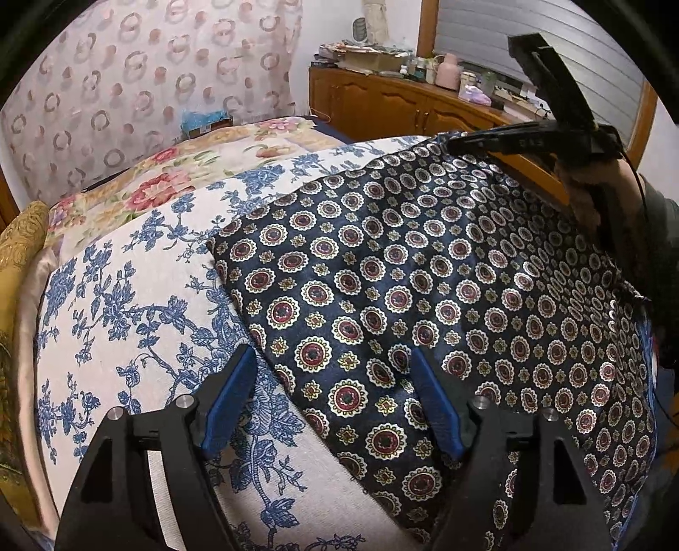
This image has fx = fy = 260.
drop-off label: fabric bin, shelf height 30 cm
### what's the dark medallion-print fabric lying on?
It's lying on a white cover with a blue floral print.

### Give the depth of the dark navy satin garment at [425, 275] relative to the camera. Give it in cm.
14.7 centimetres

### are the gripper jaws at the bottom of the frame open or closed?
open

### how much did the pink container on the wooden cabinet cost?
Can't tell its price from the photo.

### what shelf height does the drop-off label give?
The label gives a shelf height of 30 cm.

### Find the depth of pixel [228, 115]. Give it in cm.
141.5 centimetres

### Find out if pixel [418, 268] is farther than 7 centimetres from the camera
Yes

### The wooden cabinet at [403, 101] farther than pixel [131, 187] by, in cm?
39.7 centimetres

